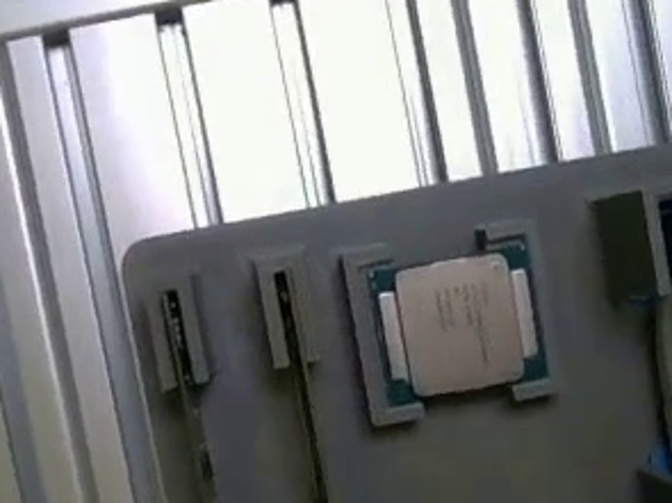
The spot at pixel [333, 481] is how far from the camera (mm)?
About 301 mm.
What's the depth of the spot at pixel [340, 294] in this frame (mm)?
About 305 mm.
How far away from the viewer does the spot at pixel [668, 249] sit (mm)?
About 291 mm.
